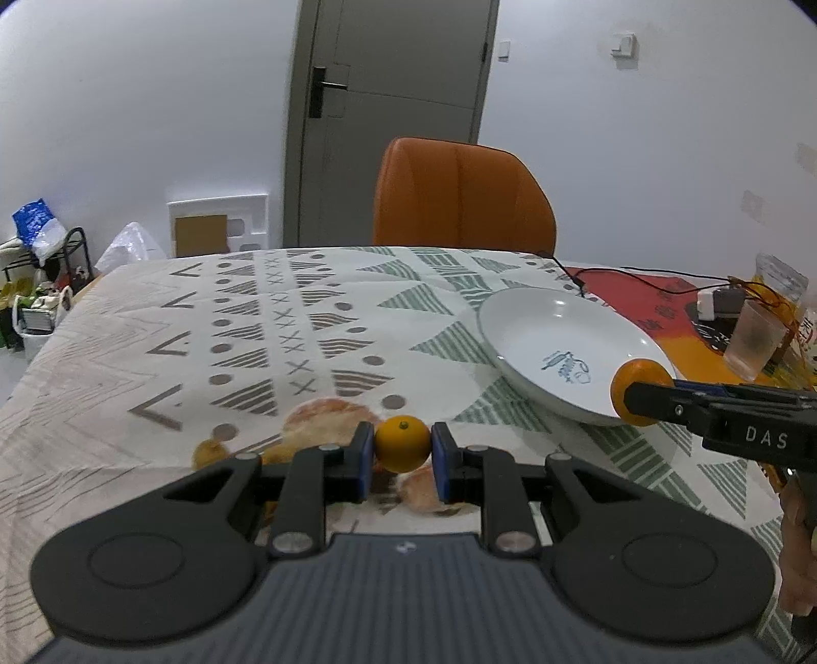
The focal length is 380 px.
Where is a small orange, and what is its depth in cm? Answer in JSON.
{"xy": [401, 439], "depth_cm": 13.7}
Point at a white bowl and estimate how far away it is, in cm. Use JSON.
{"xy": [560, 347], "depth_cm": 37.2}
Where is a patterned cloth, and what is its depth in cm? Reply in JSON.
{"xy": [171, 356], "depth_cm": 28.3}
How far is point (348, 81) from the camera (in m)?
1.32
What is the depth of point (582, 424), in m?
0.29
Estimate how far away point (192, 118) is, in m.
1.19
